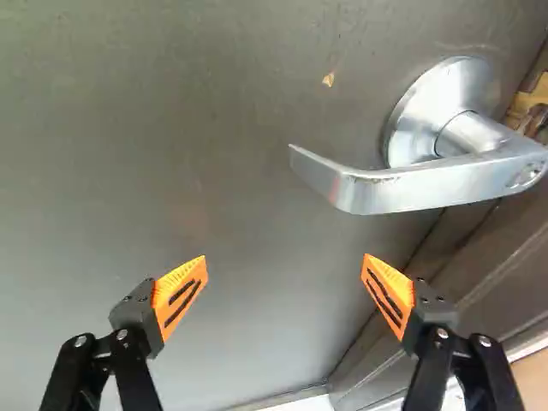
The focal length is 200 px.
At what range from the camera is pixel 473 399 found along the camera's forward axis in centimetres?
8.9

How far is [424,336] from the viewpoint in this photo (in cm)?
10.8

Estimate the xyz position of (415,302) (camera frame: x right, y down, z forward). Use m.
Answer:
(0.078, 0.051, 0.118)

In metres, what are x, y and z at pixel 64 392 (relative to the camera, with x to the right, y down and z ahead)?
(-0.086, 0.071, 0.077)

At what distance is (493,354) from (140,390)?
0.154 m

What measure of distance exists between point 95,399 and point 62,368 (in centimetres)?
2.3

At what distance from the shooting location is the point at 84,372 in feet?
0.294

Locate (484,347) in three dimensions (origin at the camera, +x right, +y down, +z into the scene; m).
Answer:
(0.097, 0.063, 0.095)

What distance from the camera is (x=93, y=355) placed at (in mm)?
100

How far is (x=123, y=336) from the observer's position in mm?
100

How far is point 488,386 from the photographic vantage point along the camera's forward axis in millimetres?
80

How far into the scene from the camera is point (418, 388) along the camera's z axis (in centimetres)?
8.1

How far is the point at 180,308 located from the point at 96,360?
0.163 feet

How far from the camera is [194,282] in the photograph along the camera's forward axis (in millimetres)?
166

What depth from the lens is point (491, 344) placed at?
3.75 inches
